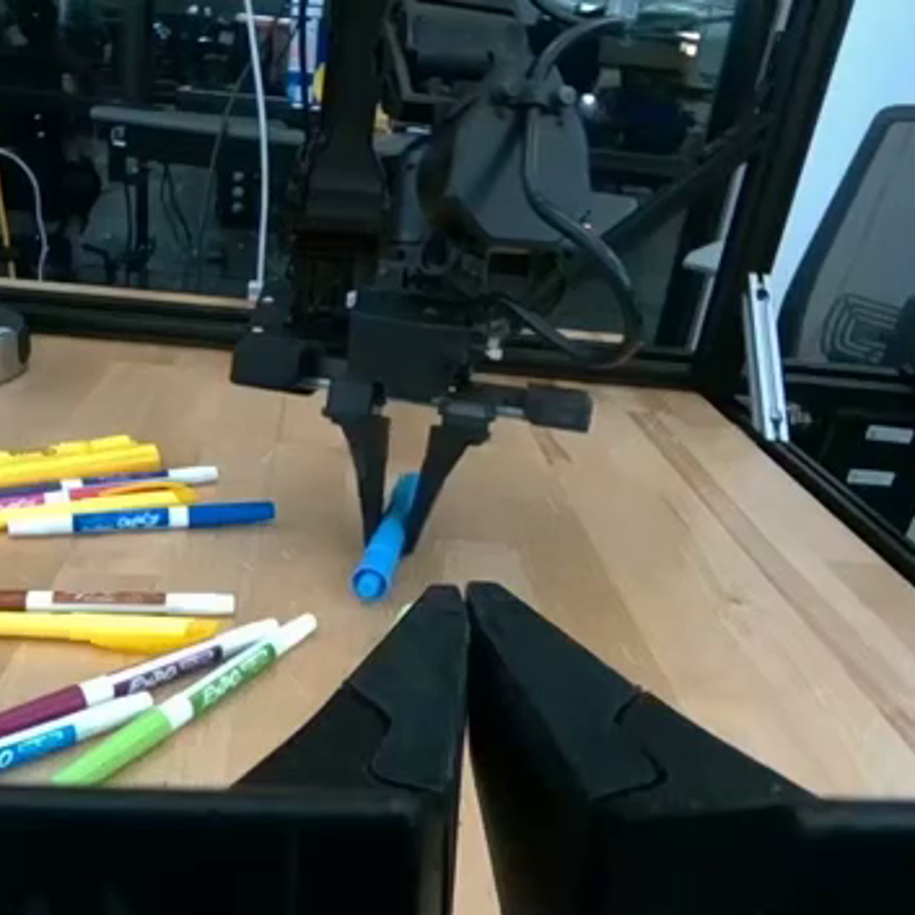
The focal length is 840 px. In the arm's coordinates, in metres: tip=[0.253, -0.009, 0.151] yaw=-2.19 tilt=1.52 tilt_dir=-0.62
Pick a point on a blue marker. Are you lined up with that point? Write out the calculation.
Blue marker: pixel (231, 514)
Going straight down, the gripper lands: below the image
Error right in the image ≈ -0.069 m
Error up in the image ≈ 0.324 m
Image right, in the arm's axes = (cos(yaw), sin(yaw)) = (cos(-2.19), sin(-2.19)) = (-0.580, -0.814)
Image up, in the arm's axes = (-sin(yaw), cos(yaw)) = (0.814, -0.580)
Move = error right · image right + error up · image up = -0.069 · (-0.580, -0.814) + 0.324 · (0.814, -0.580) = (0.304, -0.132) m
Goal = tip + move = (0.253, -0.009) + (0.304, -0.132) = (0.557, -0.141) m
Length of the move = √(0.304² + (-0.132)²) = 0.331 m
Lined up (within 0.02 m)? 0.331 ≥ 0.02, so no
